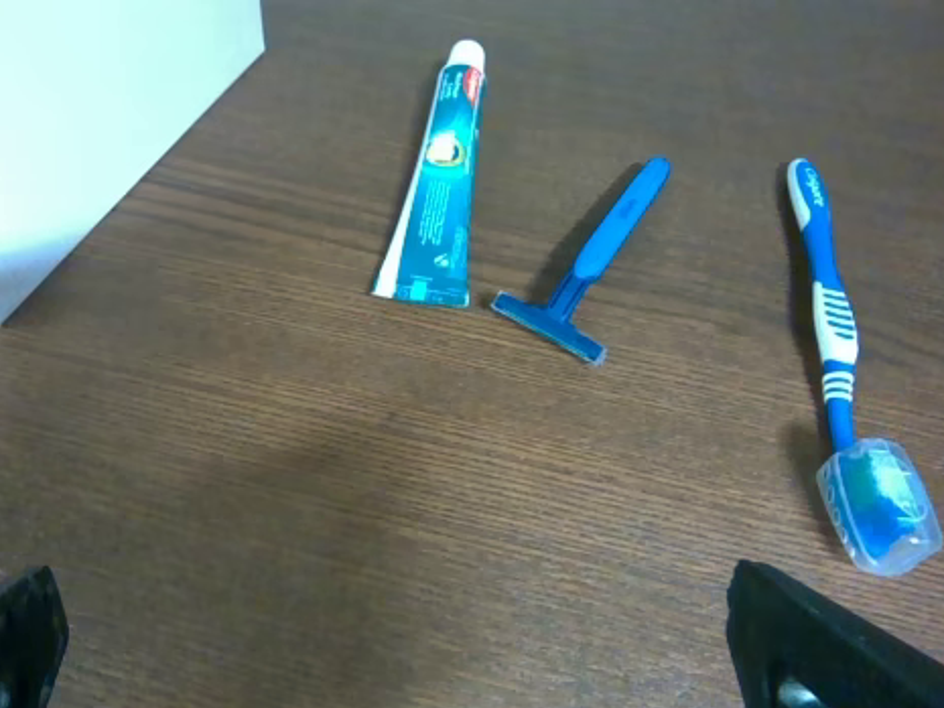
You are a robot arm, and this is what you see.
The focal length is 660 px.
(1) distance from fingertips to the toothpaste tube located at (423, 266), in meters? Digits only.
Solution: 0.164
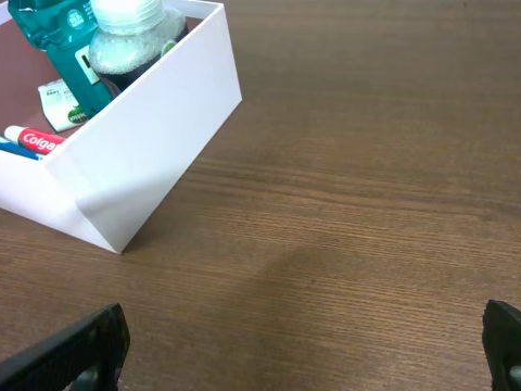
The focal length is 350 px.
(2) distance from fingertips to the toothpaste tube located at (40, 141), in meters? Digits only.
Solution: 0.306
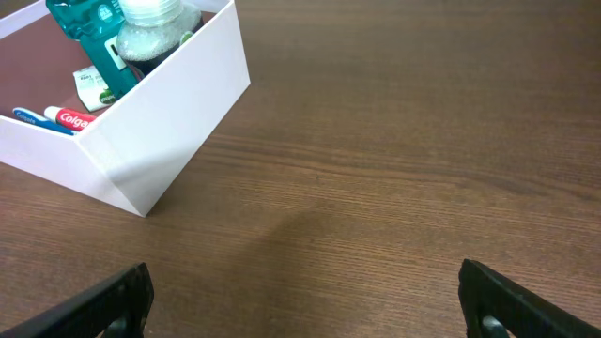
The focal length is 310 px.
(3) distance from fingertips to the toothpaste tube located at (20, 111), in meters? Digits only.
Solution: 0.349
